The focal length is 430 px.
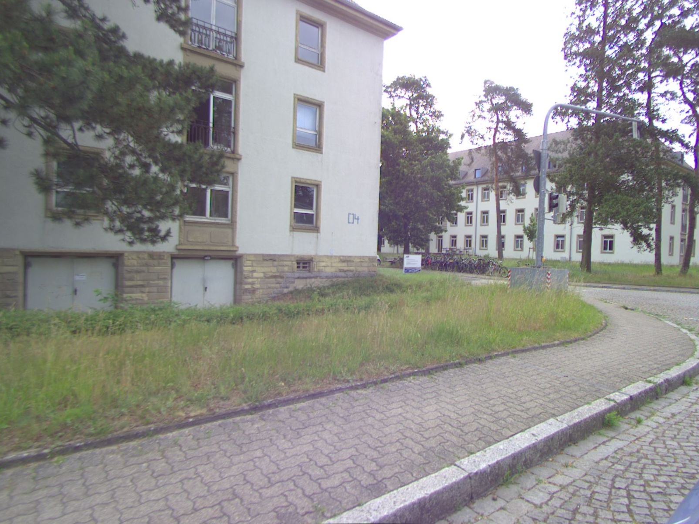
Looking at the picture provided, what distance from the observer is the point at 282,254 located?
1854cm

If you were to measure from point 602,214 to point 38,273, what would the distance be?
2559 cm

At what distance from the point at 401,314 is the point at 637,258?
50724mm

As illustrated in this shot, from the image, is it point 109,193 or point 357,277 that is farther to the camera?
point 357,277

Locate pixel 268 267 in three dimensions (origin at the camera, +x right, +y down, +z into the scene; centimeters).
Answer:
(-333, 19, 1822)

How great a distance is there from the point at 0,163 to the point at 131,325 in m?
10.3

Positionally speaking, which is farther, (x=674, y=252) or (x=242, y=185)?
(x=674, y=252)

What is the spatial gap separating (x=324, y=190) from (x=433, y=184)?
53.5ft

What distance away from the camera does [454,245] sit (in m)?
68.5

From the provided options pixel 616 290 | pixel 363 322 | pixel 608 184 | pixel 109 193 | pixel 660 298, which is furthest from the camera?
pixel 608 184

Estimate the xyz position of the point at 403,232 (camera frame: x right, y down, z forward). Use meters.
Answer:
(4.45, -2.40, 35.84)

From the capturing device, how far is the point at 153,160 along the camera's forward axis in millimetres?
10298

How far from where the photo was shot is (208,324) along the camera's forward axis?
6.94 meters

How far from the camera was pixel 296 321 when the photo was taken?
23.1 feet

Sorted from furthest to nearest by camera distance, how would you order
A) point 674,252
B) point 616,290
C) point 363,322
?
point 674,252 > point 616,290 > point 363,322

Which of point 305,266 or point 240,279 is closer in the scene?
point 240,279

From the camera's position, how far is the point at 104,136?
25.4 ft

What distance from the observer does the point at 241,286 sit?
17604 millimetres

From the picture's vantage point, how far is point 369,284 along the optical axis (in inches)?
755

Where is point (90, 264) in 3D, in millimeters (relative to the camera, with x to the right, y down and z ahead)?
(-8611, 85, 14896)

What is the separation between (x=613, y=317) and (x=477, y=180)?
188 ft

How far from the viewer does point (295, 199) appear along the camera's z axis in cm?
2229

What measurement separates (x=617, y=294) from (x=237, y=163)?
52.4 feet
